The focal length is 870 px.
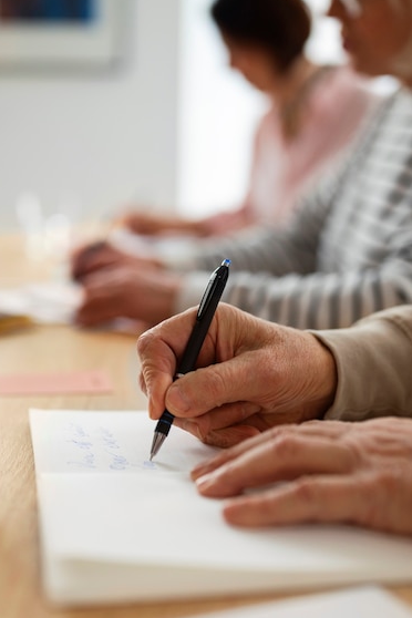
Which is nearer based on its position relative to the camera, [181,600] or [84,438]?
[181,600]

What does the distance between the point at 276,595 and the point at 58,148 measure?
363 cm

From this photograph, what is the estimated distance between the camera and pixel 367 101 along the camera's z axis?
2273 mm

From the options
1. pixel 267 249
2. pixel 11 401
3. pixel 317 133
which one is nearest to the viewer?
pixel 11 401

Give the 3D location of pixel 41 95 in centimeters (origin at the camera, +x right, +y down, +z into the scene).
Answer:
(-73, -94, 386)

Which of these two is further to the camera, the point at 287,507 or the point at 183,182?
the point at 183,182

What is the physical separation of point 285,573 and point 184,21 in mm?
3695

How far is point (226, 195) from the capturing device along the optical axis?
410cm

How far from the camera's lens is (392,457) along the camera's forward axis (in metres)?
0.56

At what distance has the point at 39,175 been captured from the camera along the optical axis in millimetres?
3944

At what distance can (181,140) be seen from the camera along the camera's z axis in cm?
399

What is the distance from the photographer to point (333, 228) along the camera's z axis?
1533 mm

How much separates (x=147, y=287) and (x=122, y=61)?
9.31ft

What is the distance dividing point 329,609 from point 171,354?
0.92 ft

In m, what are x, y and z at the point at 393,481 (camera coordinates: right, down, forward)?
(0.12, 0.11, 0.54)

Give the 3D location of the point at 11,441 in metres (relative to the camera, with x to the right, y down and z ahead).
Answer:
(-0.16, 0.11, 0.71)

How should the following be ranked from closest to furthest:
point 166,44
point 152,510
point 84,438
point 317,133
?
point 152,510 → point 84,438 → point 317,133 → point 166,44

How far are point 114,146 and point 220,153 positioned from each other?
495 mm

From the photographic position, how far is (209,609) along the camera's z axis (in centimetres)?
45

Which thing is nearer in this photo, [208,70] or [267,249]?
[267,249]

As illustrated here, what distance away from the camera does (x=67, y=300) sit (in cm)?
146

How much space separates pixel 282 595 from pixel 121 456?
0.71ft

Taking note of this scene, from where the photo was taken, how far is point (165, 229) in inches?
95.1
